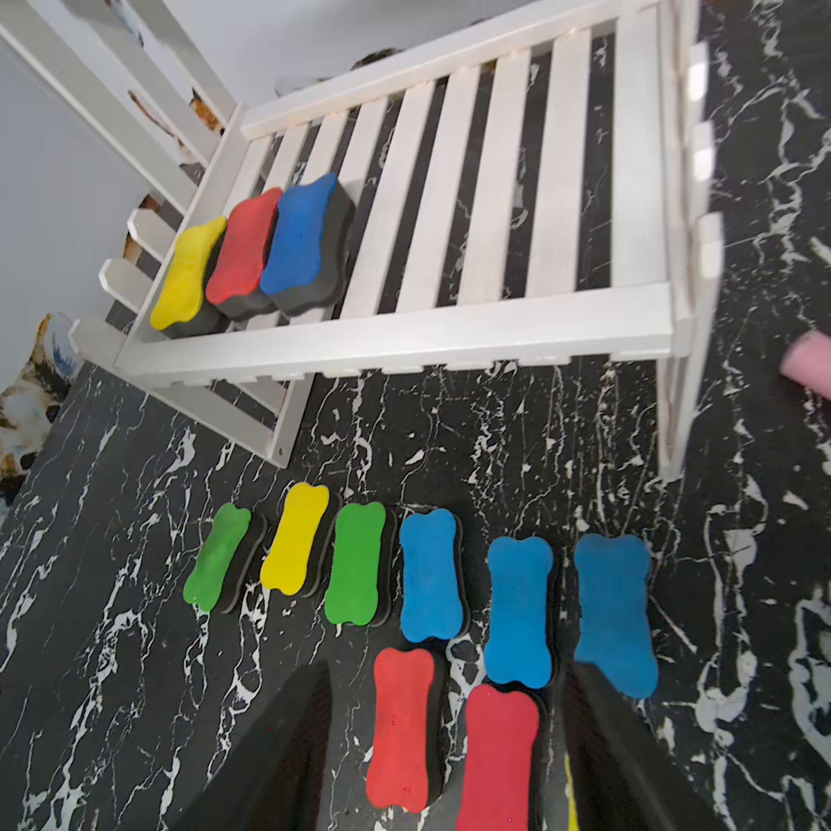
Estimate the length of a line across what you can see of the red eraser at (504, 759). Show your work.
Physical size ≈ 3.2 cm
Endpoints: (467, 757), (531, 762)
Size in the image = √((531 - 467)² + (762 - 757)²) = 64 px
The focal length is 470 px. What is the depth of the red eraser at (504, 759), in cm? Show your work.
Distance from the camera = focal length · physical size / size in the image = 470 · 3.2 / 64 = 23.5 cm
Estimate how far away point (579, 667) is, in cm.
8.8
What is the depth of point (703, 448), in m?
0.269
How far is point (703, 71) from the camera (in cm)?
15.4
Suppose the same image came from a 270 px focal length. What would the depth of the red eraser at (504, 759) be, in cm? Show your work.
Distance from the camera = focal length · physical size / size in the image = 270 · 3.2 / 64 = 13.5 cm
